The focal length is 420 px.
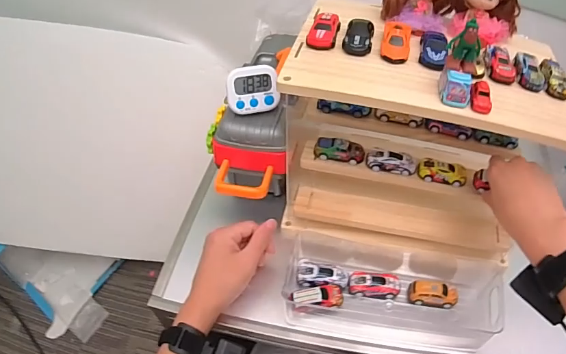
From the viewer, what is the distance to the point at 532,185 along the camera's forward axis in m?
0.360

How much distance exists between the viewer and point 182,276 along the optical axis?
1.740ft

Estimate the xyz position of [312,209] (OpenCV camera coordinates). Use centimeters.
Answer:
(3.9, 4.2, 54.1)

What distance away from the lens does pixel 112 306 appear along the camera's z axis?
1177mm

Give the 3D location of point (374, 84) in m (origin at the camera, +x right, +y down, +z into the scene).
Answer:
(0.087, -0.089, 0.392)

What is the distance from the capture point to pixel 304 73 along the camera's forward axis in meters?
0.405

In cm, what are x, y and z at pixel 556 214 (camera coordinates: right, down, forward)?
(25.2, 3.0, 33.0)

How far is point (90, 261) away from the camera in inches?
49.54

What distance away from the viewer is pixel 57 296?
116.2 centimetres

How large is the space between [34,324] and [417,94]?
1308mm

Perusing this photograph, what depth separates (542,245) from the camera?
1.074 feet

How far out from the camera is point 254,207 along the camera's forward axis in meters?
0.590

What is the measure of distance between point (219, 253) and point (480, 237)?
0.332 meters

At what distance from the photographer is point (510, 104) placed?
1.232 ft
